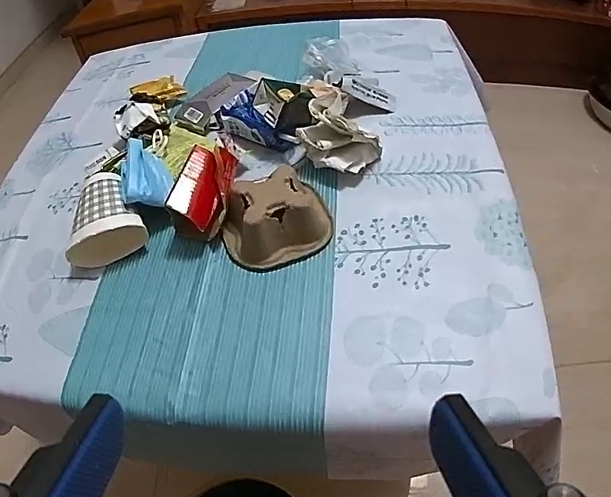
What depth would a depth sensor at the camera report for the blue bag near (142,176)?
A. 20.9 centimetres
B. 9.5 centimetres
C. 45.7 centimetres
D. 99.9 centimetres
C
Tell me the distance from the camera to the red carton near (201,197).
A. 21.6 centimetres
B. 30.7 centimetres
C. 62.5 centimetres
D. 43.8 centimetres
D
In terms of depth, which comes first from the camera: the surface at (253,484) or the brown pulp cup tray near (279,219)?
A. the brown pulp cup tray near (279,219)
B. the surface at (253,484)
A
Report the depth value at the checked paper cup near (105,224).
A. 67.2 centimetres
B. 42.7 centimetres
B
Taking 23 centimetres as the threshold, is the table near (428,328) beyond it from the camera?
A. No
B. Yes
B
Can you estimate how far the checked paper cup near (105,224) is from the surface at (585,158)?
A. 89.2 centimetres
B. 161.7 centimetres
B
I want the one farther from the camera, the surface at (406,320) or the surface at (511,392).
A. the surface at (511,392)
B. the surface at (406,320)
B
